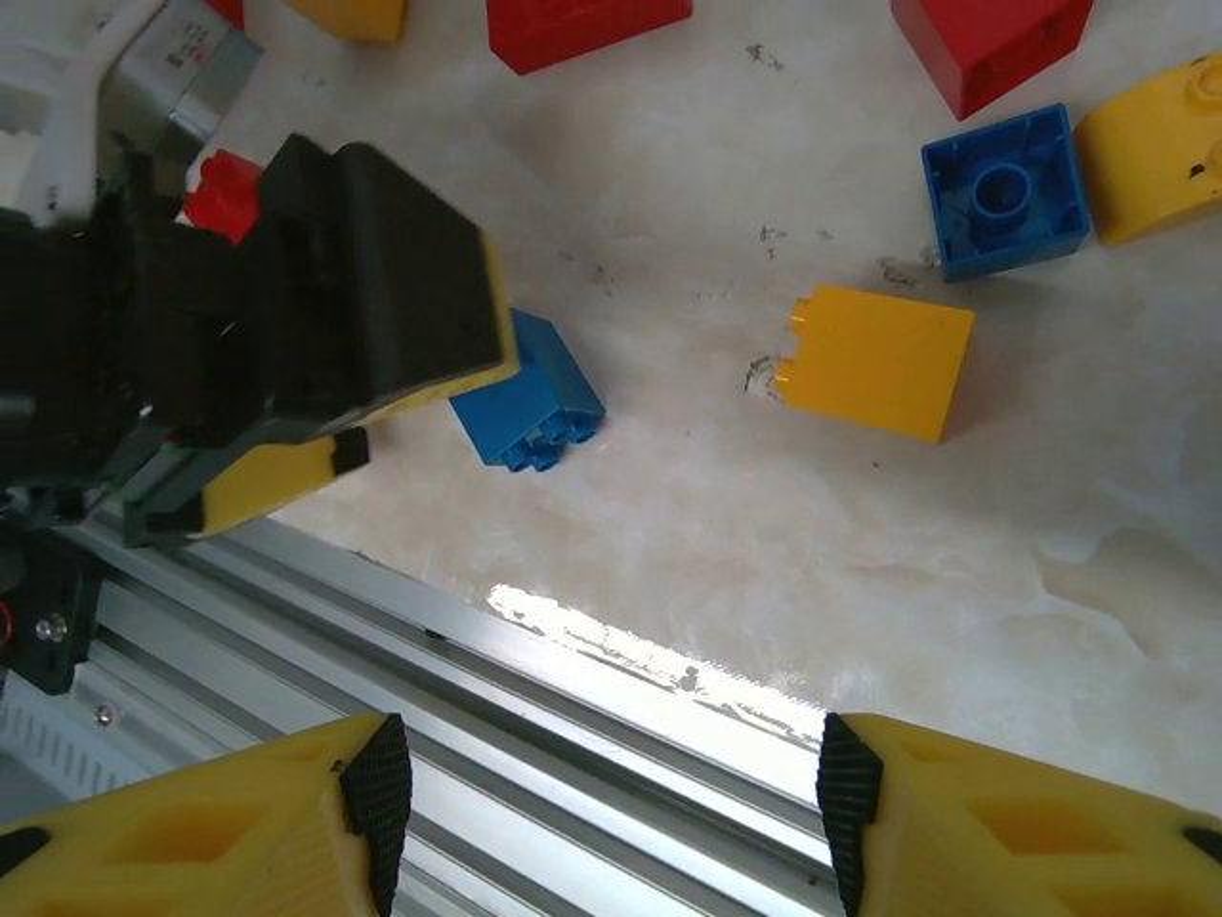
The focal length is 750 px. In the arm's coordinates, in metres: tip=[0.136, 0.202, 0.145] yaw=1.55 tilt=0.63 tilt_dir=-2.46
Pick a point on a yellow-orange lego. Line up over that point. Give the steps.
Yellow-orange lego: at (875, 362)
Going straight down, the gripper lands at: (816, 595)
Error right in the picture ≈ 0.021 m
Error up in the picture ≈ 0.061 m
Picture right, in the arm's axes = (cos(yaw), sin(yaw)) = (cos(1.55), sin(1.55)) = (0.021, 1.000)
Picture up, in the arm's axes = (-sin(yaw), cos(yaw)) = (-1.000, 0.021)
Move = error right × picture right + error up × picture up = 0.021 × (0.021, 1.000) + 0.061 × (-1.000, 0.021) = (-0.061, 0.022) m
Goal = tip + move = (0.136, 0.202) + (-0.061, 0.022) = (0.075, 0.224) m
Distance to move = √((-0.061)² + 0.022²) = 0.065 m
Lined up already (within 0.02 m)? 0.065 ≥ 0.02, so no
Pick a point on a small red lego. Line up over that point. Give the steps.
Small red lego: at (978, 46)
Going straight down, the gripper lands at: (816, 595)
Error right in the picture ≈ 0.044 m
Error up in the picture ≈ 0.134 m
Picture right, in the arm's axes = (cos(yaw), sin(yaw)) = (cos(1.55), sin(1.55)) = (0.021, 1.000)
Picture up, in the arm's axes = (-sin(yaw), cos(yaw)) = (-1.000, 0.021)
Move = error right × picture right + error up × picture up = 0.044 × (0.021, 1.000) + 0.134 × (-1.000, 0.021) = (-0.133, 0.047) m
Goal = tip + move = (0.136, 0.202) + (-0.133, 0.047) = (0.003, 0.249) m
Distance to move = √((-0.133)² + 0.047²) = 0.141 m
Lined up already (within 0.02 m)? 0.141 ≥ 0.02, so no
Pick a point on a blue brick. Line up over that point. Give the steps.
Blue brick: at (1007, 195)
Going straight down, the gripper lands at: (816, 595)
Error right in the picture ≈ 0.050 m
Error up in the picture ≈ 0.103 m
Picture right, in the arm's axes = (cos(yaw), sin(yaw)) = (cos(1.55), sin(1.55)) = (0.021, 1.000)
Picture up, in the arm's axes = (-sin(yaw), cos(yaw)) = (-1.000, 0.021)
Move = error right × picture right + error up × picture up = 0.050 × (0.021, 1.000) + 0.103 × (-1.000, 0.021) = (-0.102, 0.052) m
Goal = tip + move = (0.136, 0.202) + (-0.102, 0.052) = (0.034, 0.254) m
Distance to move = √((-0.102)² + 0.052²) = 0.114 m
Lined up already (within 0.02 m)? 0.114 ≥ 0.02, so no
